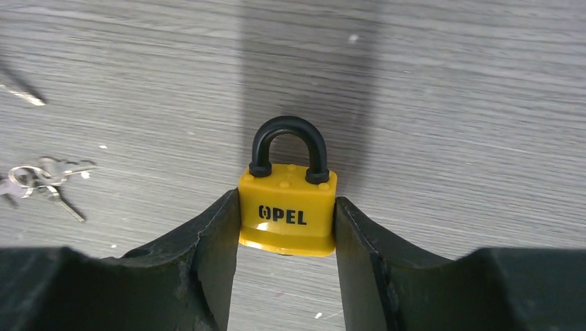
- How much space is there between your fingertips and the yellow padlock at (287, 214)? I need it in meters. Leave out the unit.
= 0.017
